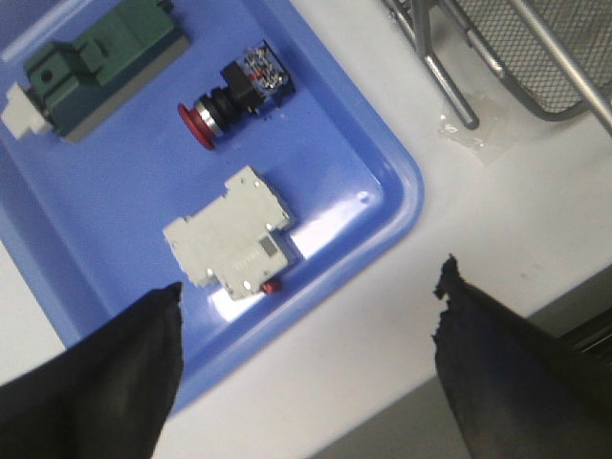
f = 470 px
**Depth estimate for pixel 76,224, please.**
35.8 cm

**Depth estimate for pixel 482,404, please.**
9.3 cm

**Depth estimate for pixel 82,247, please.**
35.6 cm

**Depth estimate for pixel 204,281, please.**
30.2 cm

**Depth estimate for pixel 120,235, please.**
35.2 cm

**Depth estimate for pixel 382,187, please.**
32.2 cm

